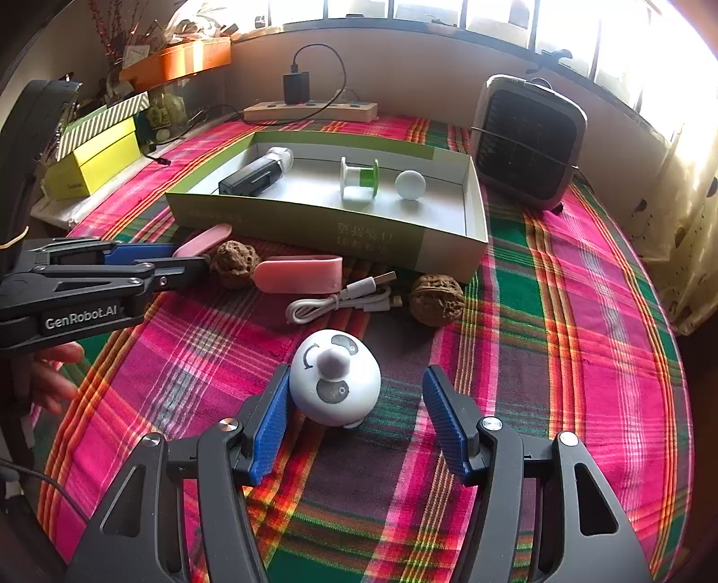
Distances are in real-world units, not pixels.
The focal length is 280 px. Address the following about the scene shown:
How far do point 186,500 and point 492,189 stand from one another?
0.348 meters

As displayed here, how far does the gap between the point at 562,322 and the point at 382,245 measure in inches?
5.33

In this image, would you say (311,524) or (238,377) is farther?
(238,377)

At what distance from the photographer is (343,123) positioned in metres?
0.389

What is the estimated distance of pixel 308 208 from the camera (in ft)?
0.508

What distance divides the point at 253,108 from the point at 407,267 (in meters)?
0.489

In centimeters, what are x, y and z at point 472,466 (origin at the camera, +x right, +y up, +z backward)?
(3.2, -4.6, -6.2)

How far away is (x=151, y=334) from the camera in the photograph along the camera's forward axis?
5.28 inches

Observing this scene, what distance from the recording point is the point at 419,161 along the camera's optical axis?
24.4 cm

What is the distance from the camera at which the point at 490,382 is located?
4.97 inches

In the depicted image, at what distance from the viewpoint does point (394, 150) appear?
244 millimetres

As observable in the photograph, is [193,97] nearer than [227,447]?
No

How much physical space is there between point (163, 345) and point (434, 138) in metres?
0.434

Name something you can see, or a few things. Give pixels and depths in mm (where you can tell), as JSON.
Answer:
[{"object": "power strip", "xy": [310, 110], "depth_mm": 397}, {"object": "white ball", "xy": [409, 184], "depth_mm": 210}, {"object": "green box", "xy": [314, 215], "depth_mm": 159}, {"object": "small dark heater", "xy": [530, 144], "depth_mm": 196}, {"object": "green spool", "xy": [359, 177], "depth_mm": 197}, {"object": "coiled white USB cable", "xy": [341, 303]}]

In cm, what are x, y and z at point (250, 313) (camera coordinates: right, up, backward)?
(-6.0, -0.7, -14.8)

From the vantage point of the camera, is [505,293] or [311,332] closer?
[311,332]

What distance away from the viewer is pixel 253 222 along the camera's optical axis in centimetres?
17.5

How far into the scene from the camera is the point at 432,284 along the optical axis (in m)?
0.135
